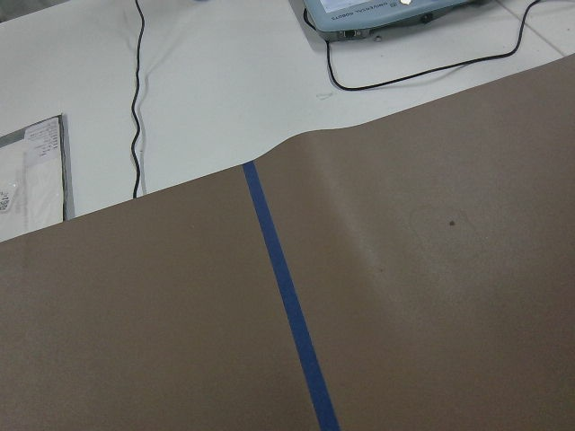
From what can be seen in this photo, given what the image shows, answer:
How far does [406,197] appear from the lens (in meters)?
0.30

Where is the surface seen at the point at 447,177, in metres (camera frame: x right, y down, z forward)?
(0.118, -0.030, 0.308)

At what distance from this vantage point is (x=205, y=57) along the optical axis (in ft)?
2.09

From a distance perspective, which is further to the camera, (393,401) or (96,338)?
(96,338)

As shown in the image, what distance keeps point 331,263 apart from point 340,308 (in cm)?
3.3

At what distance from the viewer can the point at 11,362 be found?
0.927ft

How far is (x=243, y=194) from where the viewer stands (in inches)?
13.07

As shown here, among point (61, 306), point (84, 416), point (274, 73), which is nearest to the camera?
point (84, 416)

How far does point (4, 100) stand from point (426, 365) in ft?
2.39

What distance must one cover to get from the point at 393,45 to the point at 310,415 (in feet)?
1.67

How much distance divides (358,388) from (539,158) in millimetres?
211

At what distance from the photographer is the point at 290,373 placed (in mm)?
247

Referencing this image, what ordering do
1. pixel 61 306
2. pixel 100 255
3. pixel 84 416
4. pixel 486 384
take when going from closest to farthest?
pixel 486 384
pixel 84 416
pixel 61 306
pixel 100 255

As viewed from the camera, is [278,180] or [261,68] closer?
[278,180]

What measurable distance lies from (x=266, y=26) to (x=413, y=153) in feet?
1.42

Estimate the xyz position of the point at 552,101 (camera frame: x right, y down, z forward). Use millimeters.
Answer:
(211, -94, 333)

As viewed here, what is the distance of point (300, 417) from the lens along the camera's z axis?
0.23 meters

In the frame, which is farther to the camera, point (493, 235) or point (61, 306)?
point (61, 306)

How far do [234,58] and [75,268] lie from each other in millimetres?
419

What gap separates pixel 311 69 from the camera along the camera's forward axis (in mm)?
579

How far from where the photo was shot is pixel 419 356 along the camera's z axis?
9.45 inches

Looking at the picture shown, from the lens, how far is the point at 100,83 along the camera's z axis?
64.5 cm

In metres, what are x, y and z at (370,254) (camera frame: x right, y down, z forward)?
(0.056, 0.025, 0.282)
